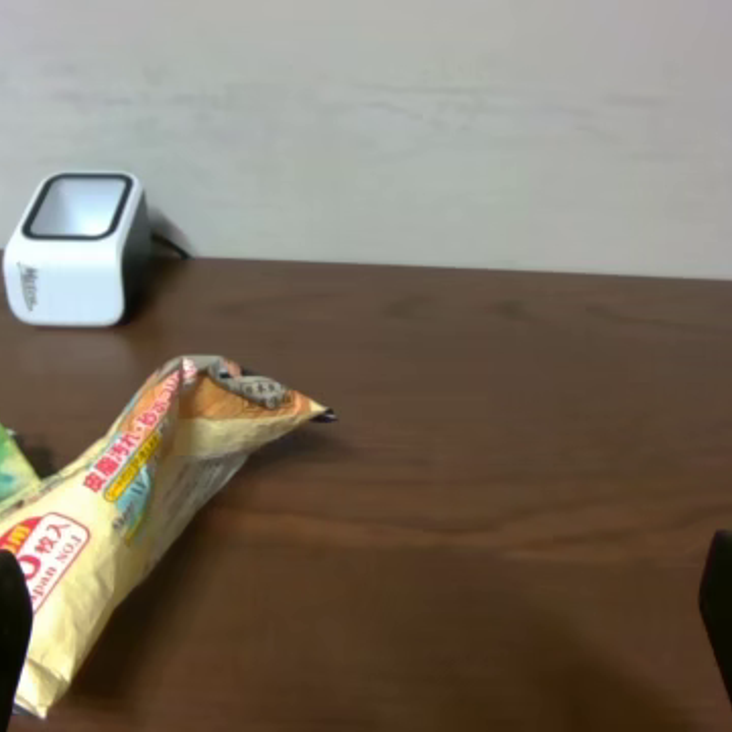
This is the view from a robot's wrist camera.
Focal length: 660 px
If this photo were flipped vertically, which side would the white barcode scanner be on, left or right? left
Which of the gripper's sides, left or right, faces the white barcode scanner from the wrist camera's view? left
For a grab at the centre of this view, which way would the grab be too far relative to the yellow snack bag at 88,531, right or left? right
